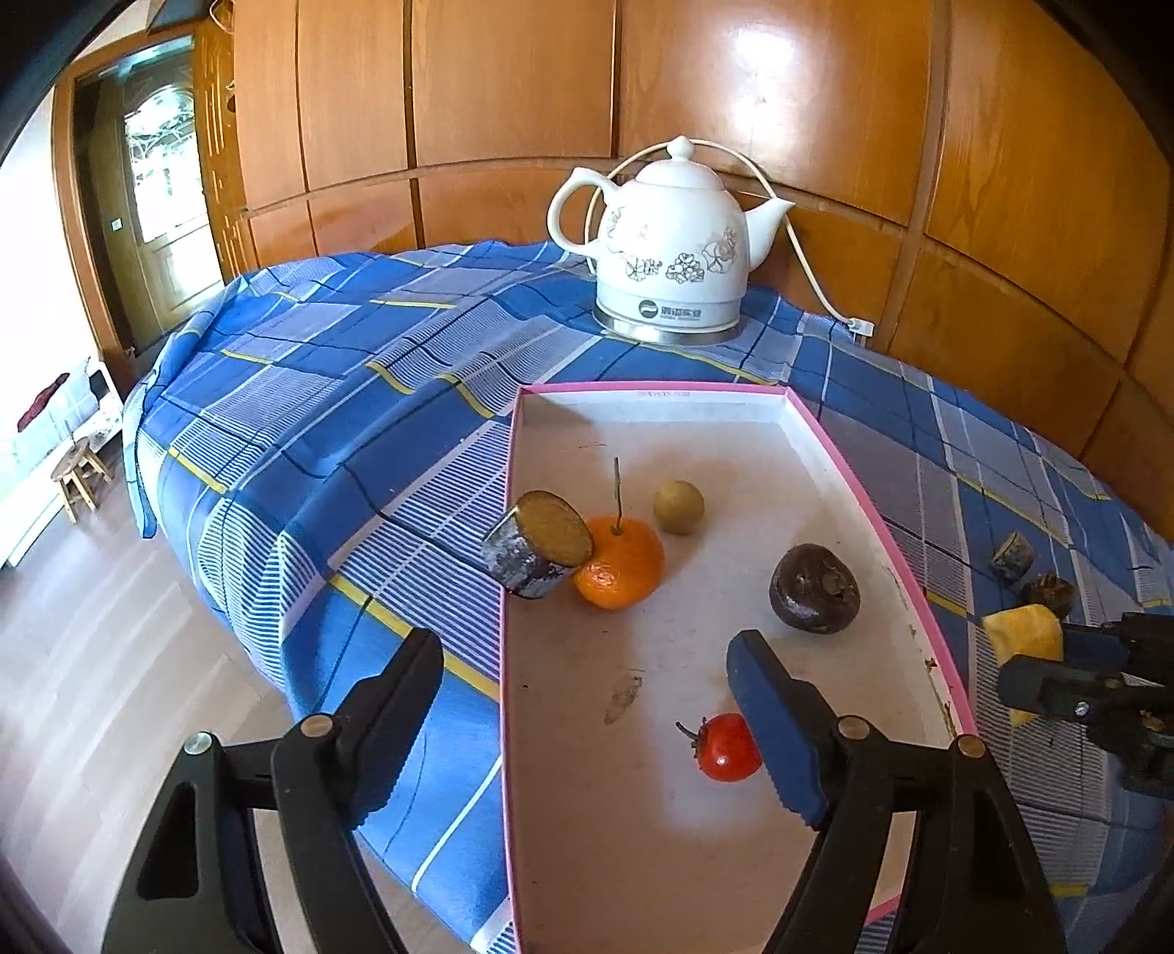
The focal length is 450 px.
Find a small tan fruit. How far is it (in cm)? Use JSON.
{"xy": [679, 505], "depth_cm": 21.8}
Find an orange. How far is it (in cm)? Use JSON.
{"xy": [625, 568], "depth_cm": 17.9}
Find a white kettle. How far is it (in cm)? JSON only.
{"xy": [674, 249], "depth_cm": 33.0}
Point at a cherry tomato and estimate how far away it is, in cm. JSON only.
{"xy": [723, 746], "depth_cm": 13.3}
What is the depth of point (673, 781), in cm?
14.5
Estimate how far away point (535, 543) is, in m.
0.159
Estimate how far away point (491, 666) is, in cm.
17.7
